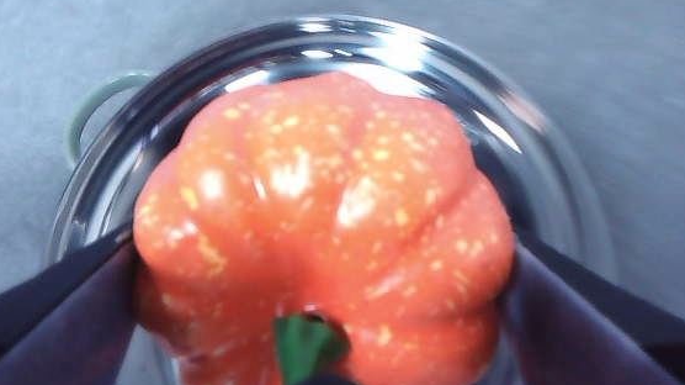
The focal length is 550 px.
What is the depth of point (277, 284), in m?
0.110
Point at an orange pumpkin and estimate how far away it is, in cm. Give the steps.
Pixel: (327, 195)
Endpoints: (137, 245), (512, 247)
Span in the image = sqrt((512 - 137)^2 + (247 - 245)^2) = 375 px
Actual span: about 7.6 cm
Depth = focal length * actual span / span in the image = 550 * 7.6 / 375 = 11.1 cm
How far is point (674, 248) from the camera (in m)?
0.341
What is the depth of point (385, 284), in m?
0.106
